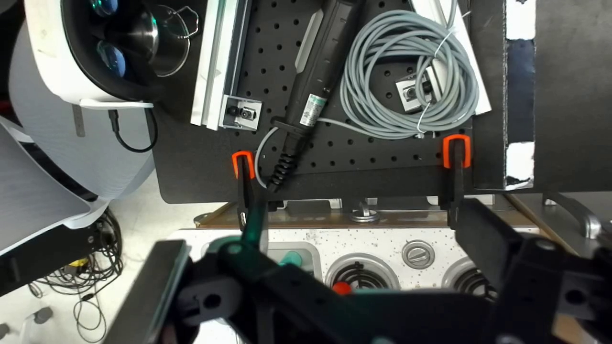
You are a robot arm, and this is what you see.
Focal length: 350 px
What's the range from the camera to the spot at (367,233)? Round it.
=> 24 in
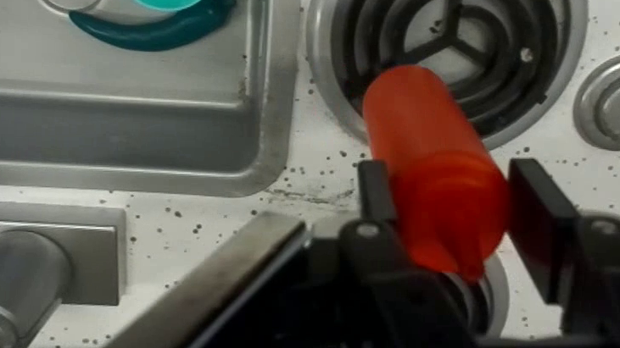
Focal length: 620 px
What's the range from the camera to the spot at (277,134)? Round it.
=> 13 in
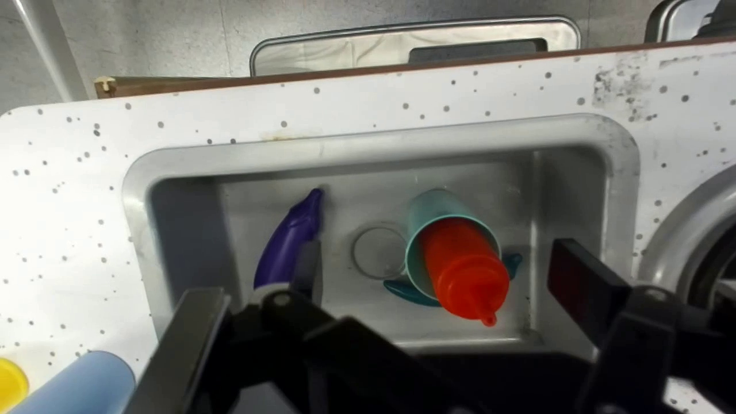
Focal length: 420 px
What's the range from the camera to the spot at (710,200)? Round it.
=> 7 in
